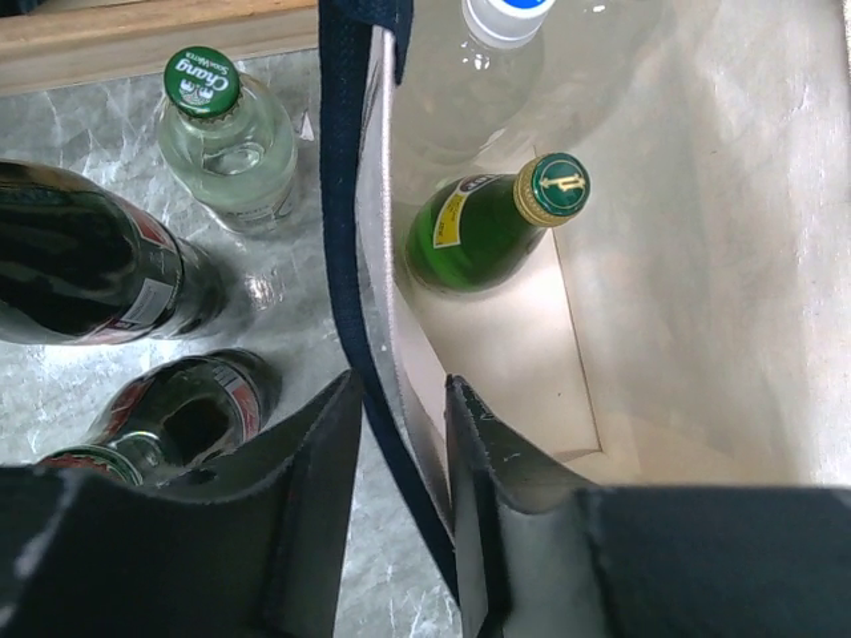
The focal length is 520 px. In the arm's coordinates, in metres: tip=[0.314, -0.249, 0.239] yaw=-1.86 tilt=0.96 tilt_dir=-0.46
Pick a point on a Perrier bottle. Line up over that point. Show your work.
Perrier bottle: pixel (476, 231)
Going straight down, the gripper lands at: (341, 363)
Offset right in the image ≈ 0.053 m
Offset up in the image ≈ 0.068 m
Image right, in the arm's axes = (cos(yaw), sin(yaw)) = (cos(-1.86), sin(-1.86)) = (-0.285, -0.958)
Image up, in the arm's axes = (-sin(yaw), cos(yaw)) = (0.958, -0.285)
Move = offset right · image right + offset up · image up = 0.053 · (-0.285, -0.958) + 0.068 · (0.958, -0.285) = (0.050, -0.070) m
Goal = tip + move = (0.314, -0.249) + (0.050, -0.070) = (0.364, -0.319) m
Distance to move = √(0.050² + (-0.070)²) = 0.086 m
Already lined up (within 0.02 m)? 0.086 ≥ 0.02, so no
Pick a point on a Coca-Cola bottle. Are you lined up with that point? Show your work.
Coca-Cola bottle: pixel (93, 271)
Going straight down, the gripper lands at: (341, 363)
Offset right in the image ≈ -0.094 m
Offset up in the image ≈ 0.033 m
Image right, in the arm's axes = (cos(yaw), sin(yaw)) = (cos(-1.86), sin(-1.86)) = (-0.285, -0.958)
Image up, in the arm's axes = (-sin(yaw), cos(yaw)) = (0.958, -0.285)
Move = offset right · image right + offset up · image up = -0.094 · (-0.285, -0.958) + 0.033 · (0.958, -0.285) = (0.058, 0.081) m
Goal = tip + move = (0.314, -0.249) + (0.058, 0.081) = (0.372, -0.168) m
Distance to move = √(0.058² + 0.081²) = 0.100 m
Lined up (within 0.02 m)? 0.100 ≥ 0.02, so no
